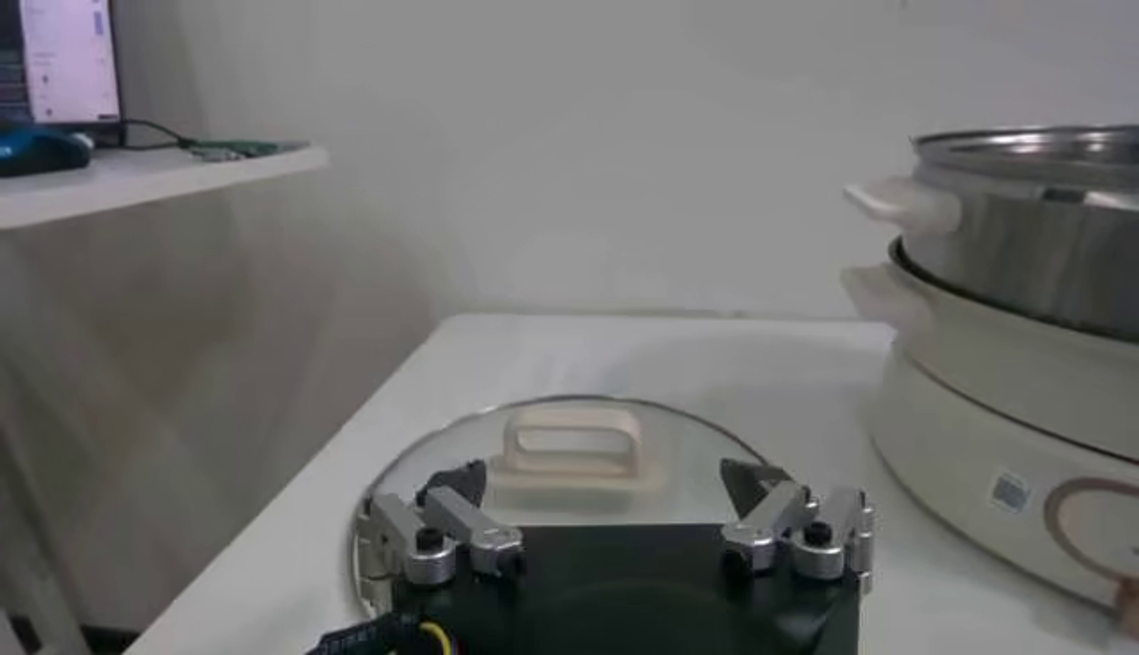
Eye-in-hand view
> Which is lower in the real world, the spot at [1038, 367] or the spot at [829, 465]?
The spot at [829, 465]
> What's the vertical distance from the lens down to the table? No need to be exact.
Around 0.26 m
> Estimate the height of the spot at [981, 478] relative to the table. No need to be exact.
Around 0.05 m
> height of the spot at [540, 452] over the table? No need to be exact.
Around 0.04 m
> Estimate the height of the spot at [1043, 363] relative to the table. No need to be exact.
Around 0.13 m
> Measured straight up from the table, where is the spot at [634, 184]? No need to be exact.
Around 0.15 m
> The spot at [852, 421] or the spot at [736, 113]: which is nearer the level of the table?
The spot at [852, 421]
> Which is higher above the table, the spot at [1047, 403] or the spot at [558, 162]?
The spot at [558, 162]
